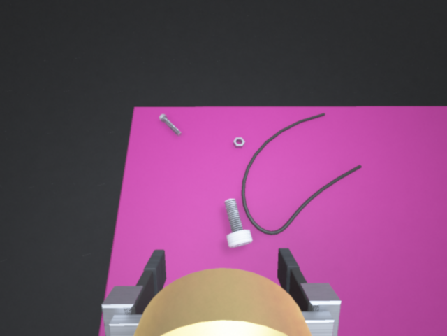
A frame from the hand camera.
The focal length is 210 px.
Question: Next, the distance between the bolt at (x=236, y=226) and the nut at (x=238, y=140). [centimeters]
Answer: Close to 14.6 centimeters.

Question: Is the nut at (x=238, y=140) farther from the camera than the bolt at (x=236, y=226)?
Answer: Yes

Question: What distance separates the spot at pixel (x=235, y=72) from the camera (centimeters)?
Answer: Looks like 146.7 centimeters.

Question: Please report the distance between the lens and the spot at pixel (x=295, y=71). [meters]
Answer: Somewhere near 1.523 meters.

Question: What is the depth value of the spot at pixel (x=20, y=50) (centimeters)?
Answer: I'd say 139.6 centimeters.

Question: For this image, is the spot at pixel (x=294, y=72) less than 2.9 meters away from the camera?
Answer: Yes

